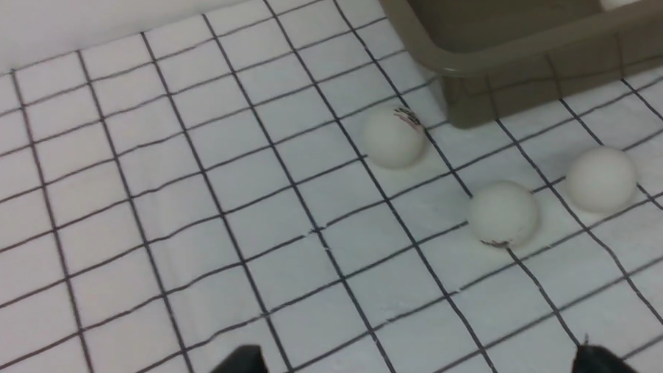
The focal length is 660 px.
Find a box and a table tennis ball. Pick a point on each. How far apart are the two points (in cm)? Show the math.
Box: at (558, 74), depth ≈ 42.8 cm
Table tennis ball: at (394, 137), depth ≈ 41.2 cm
Gap in the image plane ≈ 11.4 cm
Depth gap = 42.8 - 41.2 = 1.6 cm
Total distance = √(gap in the image plane² + depth gap²) = √(11.4² + 1.6²) = 11.5 cm
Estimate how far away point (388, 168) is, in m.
0.435
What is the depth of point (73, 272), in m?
0.399
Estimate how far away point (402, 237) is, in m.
0.406
